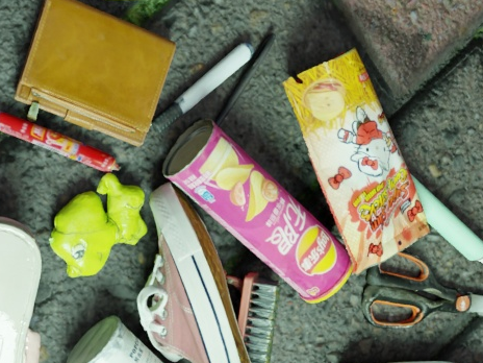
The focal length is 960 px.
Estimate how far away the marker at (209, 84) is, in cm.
93.7
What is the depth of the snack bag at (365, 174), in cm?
96.3
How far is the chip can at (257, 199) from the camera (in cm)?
94.1
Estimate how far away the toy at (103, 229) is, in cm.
91.6
